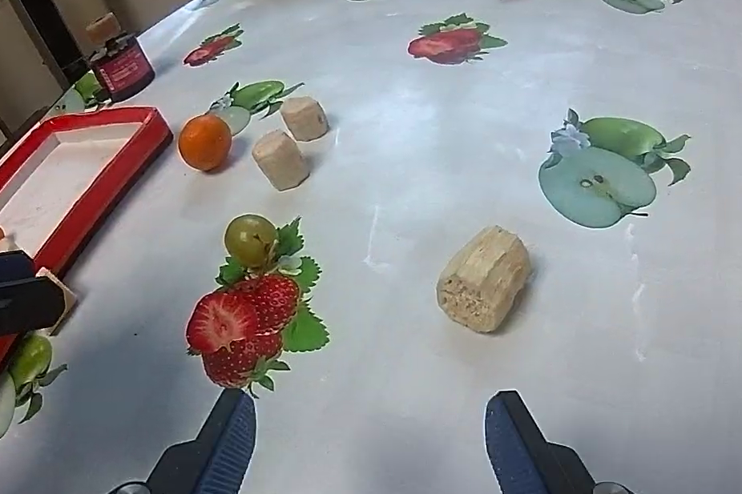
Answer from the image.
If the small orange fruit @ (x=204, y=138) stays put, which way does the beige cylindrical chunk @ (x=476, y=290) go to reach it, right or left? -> left
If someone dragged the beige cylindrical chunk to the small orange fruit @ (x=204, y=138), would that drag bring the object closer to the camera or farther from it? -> farther
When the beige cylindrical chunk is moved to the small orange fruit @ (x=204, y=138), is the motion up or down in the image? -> up
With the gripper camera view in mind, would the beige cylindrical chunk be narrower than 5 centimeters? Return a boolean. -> true
